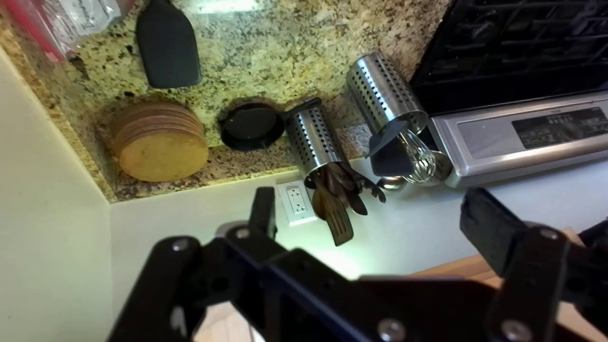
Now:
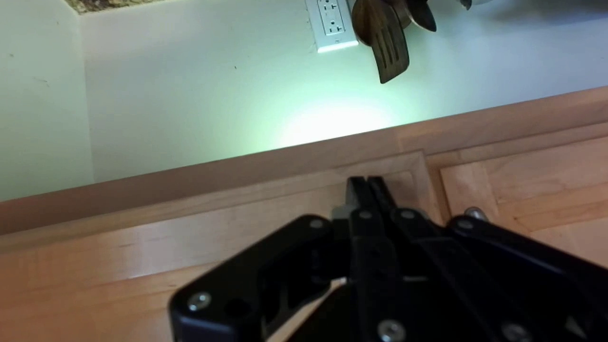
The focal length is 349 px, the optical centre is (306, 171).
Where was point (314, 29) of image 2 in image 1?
[286, 209]
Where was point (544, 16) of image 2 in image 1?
[431, 196]
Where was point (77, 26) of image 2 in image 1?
[108, 213]
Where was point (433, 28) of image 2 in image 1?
[365, 213]
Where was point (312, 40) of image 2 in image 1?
[285, 217]
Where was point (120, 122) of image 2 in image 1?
hidden
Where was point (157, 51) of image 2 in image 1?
[171, 229]
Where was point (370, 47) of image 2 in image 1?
[325, 221]
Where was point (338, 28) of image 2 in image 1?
[302, 208]
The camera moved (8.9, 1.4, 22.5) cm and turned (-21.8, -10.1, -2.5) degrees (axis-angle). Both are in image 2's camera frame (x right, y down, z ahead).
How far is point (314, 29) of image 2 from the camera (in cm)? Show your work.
Match in image 1: (286, 209)
Lens distortion: small
With the camera's turn undone = (286, 209) rotated by (21.8, 10.1, 2.5) degrees = (350, 74)
Disparity in y = 74 − 29 = 45 px
Pixels from centre = 74 − 171 = -97 px
Depth = (focal length × move down − pixels from centre × move ahead) ÷ disparity = (349 × 1.4 − (-97) × 22.5) ÷ 45 = (488.6 − (-2182.5)) ÷ 45 = 2671.1 ÷ 45 = 59.4 cm
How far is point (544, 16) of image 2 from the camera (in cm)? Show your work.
Match in image 1: (431, 196)
Lens distortion: small
With the camera's turn undone = (431, 196) rotated by (21.8, 10.1, 2.5) degrees = (516, 63)
Disparity in y = 63 − 16 = 47 px
Pixels from centre = 63 − 171 = -108 px
Depth = (focal length × move down − pixels from centre × move ahead) ÷ disparity = (349 × 1.4 − (-108) × 22.5) ÷ 47 = (488.6 − (-2430)) ÷ 47 = 2918.6 ÷ 47 = 62.1 cm
